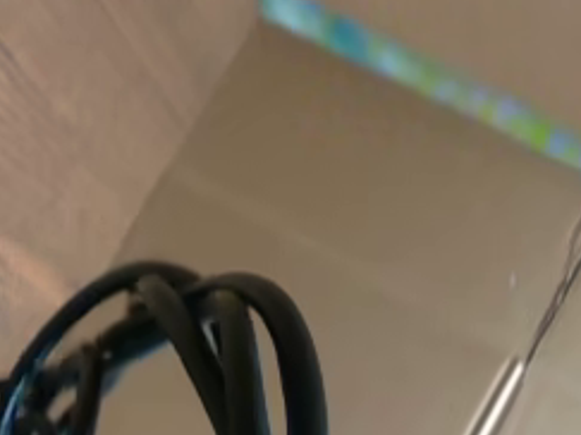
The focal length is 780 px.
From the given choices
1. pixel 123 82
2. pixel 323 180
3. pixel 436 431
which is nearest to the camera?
pixel 123 82

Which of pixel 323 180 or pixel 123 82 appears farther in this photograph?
pixel 323 180

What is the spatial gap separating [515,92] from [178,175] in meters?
0.373

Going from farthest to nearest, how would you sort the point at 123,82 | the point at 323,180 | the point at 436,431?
the point at 323,180 → the point at 436,431 → the point at 123,82

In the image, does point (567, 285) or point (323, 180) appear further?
point (323, 180)

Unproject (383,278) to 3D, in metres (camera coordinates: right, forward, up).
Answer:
(0.099, 0.827, -0.066)

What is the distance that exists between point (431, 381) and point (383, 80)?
340mm

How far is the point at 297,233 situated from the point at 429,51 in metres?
0.233

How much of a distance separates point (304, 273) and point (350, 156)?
0.462 ft

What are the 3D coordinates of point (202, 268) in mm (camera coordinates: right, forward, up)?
(-97, 853, -57)

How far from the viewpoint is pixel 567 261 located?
810mm

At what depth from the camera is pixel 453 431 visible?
2.545 feet

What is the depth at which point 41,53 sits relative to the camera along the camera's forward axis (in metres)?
0.590

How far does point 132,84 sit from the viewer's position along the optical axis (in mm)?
733

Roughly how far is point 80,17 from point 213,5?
224 mm

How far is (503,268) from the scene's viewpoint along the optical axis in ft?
2.674

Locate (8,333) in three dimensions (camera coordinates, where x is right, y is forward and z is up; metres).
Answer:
(-0.266, 0.726, -0.110)

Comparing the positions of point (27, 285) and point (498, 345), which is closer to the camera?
point (27, 285)

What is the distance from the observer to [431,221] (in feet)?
2.750

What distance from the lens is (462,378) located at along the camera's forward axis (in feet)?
2.587

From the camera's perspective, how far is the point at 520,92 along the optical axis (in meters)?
0.789

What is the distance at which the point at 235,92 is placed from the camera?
910 mm

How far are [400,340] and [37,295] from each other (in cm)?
36.8
